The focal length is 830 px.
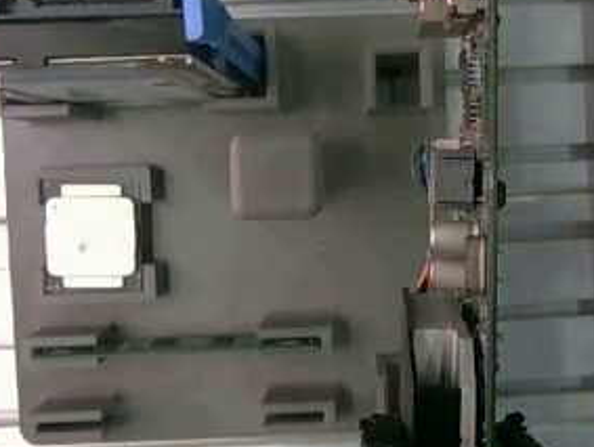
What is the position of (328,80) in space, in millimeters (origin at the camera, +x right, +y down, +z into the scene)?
(16, -71, 408)

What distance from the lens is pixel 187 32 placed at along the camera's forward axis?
9.96 inches

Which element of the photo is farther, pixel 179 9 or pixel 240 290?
pixel 240 290

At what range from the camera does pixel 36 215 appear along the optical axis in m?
0.42

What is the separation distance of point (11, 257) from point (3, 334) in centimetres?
4.2

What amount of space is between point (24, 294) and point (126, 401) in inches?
2.86

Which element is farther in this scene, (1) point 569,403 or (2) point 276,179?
(1) point 569,403

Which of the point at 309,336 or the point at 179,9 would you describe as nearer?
the point at 179,9

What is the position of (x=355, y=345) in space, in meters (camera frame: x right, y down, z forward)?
(0.030, 0.061, 0.415)

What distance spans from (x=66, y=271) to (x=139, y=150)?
0.07 meters

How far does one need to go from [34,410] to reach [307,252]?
0.494 ft

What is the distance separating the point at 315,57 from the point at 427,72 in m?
0.07

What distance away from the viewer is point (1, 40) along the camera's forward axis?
27.0cm

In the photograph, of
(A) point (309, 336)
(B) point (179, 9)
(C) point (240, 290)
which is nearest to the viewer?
(B) point (179, 9)

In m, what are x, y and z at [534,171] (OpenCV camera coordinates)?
(0.120, -0.027, 0.407)

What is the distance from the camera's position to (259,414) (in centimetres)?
41.6

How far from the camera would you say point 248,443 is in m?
0.43

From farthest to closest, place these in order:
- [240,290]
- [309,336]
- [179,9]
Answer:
[240,290] > [309,336] > [179,9]

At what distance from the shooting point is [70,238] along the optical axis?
0.41 meters

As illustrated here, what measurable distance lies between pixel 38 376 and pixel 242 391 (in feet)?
0.33

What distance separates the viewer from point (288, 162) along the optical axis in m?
0.27

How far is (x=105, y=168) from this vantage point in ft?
1.35

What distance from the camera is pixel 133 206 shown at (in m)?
0.40
